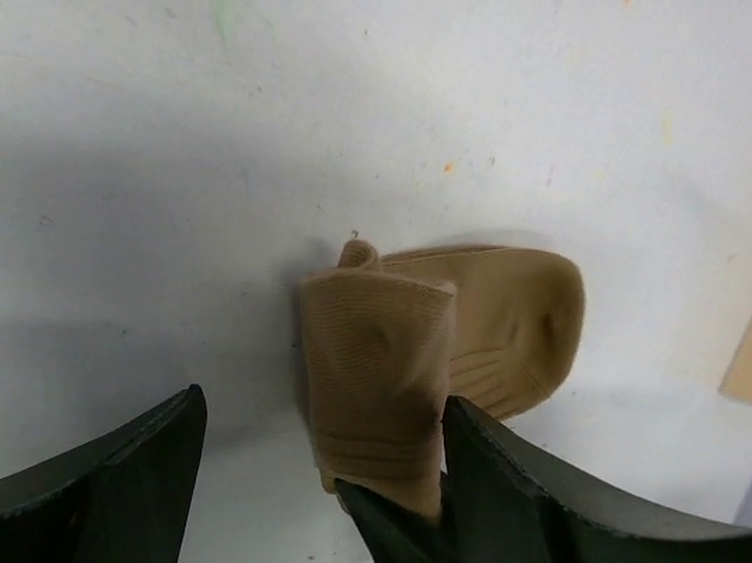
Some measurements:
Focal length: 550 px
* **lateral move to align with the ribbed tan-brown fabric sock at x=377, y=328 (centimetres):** 1.4 right
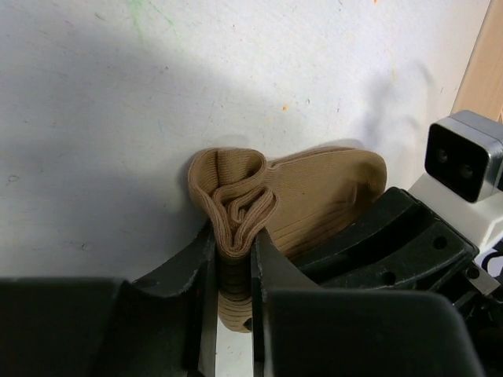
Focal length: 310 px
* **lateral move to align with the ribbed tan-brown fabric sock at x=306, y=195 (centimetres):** 4.0 right
